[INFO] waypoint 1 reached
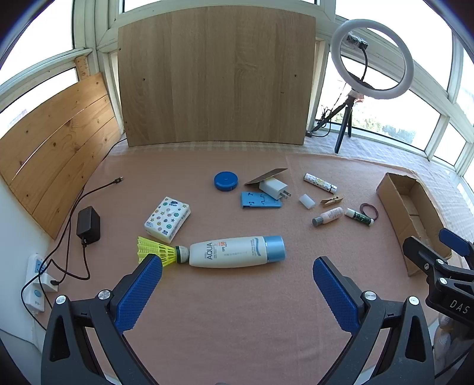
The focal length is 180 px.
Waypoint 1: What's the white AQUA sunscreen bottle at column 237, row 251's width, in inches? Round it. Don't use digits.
Two inches.
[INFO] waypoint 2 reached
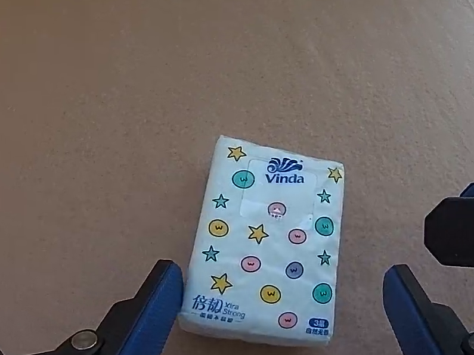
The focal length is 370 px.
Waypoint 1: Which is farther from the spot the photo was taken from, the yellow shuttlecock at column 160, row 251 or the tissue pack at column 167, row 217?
The tissue pack.
